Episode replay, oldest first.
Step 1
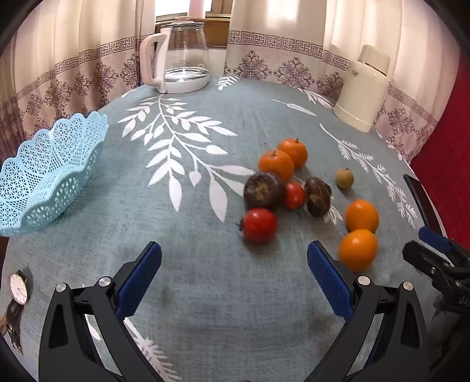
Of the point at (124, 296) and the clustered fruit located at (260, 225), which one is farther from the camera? My answer is the clustered fruit located at (260, 225).
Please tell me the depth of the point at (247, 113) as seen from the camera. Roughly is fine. It's 0.31 m away.
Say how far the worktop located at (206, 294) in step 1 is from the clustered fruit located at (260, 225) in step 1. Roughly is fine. Close to 0.07 m.
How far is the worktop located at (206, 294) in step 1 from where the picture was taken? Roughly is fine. It's roughly 0.11 m from the lens.
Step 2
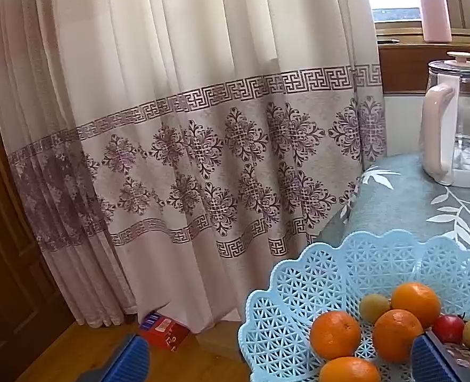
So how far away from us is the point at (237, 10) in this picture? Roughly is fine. I'd say 0.65 m.
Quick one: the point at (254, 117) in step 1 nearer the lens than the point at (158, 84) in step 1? Yep.
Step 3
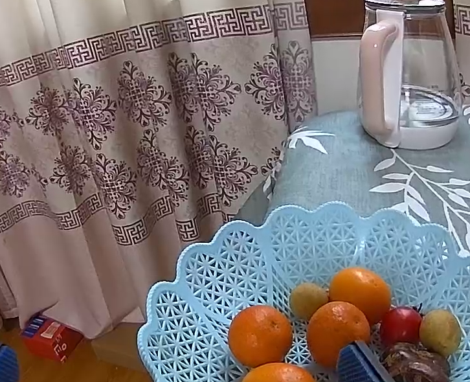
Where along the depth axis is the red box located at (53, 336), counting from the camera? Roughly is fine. It's about 1.12 m away.
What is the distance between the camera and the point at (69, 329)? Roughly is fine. Looks like 1.18 m.
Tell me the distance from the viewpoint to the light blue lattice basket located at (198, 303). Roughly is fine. Its depth is about 0.25 m.
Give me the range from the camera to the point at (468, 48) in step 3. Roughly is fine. About 0.56 m.
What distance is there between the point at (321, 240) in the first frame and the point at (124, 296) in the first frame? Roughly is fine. Just about 0.17 m.
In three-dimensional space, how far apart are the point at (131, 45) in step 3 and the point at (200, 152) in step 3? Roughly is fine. They're about 0.25 m apart.
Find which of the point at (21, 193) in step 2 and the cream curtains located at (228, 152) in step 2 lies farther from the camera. The point at (21, 193) in step 2 is further.
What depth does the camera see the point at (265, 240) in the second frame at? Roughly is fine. Somewhere near 0.87 m.
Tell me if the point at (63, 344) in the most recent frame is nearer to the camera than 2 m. Yep.
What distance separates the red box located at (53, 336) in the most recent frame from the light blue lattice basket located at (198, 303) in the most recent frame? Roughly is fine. Roughly 1.11 m in a straight line.
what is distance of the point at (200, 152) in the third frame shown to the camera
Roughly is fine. The point at (200, 152) in the third frame shown sits about 0.78 m away.
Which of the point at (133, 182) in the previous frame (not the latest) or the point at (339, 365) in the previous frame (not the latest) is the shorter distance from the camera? Closer: the point at (339, 365) in the previous frame (not the latest)
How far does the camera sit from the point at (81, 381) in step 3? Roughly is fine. 1.06 m, roughly.
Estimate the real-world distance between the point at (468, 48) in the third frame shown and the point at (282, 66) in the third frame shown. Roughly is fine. ~0.34 m
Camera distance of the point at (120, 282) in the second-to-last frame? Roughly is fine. It's 1.34 m away.
